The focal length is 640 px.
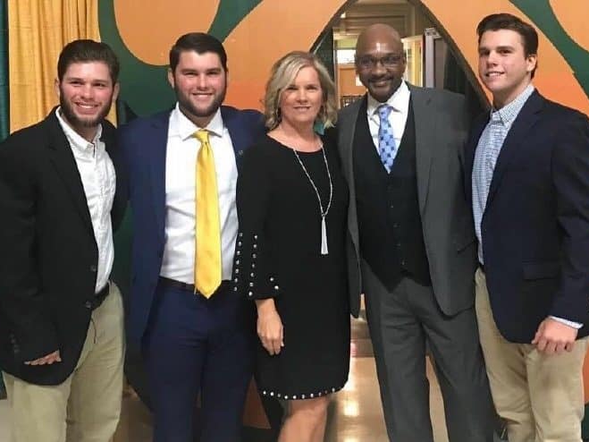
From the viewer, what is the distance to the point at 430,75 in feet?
11.3

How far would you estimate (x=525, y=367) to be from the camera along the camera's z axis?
1.78 meters

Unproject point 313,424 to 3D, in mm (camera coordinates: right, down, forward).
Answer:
(54, 586, 1854)

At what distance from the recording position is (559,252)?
164 cm

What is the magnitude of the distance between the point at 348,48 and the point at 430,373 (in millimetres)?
2822

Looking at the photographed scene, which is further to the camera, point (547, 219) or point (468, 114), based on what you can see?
point (468, 114)

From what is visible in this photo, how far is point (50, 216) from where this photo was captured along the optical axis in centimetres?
161

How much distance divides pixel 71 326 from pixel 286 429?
68 cm

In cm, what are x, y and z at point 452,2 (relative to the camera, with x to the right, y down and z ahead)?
(58, -80, 234)

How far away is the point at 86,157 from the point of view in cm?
169

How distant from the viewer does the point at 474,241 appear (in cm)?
187

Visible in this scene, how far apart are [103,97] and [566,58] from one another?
5.45ft

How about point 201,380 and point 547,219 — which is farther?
point 201,380

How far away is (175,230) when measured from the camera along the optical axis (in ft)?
5.99

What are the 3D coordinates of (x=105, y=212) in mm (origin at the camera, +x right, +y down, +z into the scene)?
(-509, -23, 1733)

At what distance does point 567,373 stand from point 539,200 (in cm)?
47

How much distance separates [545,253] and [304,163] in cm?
68

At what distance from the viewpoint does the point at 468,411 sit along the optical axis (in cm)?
193

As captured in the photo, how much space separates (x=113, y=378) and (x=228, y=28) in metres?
1.33

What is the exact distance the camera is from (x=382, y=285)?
194cm
